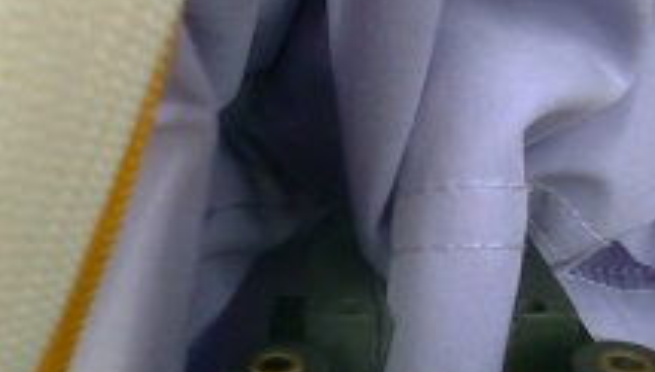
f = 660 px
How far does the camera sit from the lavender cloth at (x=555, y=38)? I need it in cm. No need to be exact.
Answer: 8cm
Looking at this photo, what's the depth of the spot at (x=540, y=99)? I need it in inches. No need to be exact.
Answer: 3in
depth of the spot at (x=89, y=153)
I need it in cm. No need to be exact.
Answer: 6cm
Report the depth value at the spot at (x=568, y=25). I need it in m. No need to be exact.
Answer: 0.08m
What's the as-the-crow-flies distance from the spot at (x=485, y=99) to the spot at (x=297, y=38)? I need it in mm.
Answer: 30mm
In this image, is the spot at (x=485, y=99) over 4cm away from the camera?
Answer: yes
